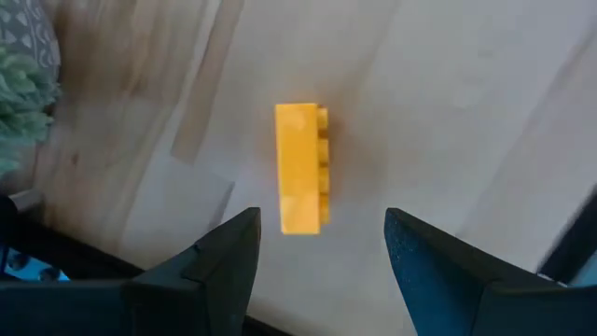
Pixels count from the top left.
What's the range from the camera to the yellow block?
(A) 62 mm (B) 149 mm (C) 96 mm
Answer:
B
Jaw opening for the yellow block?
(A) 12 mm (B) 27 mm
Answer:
B
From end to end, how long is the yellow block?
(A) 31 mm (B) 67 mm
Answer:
B
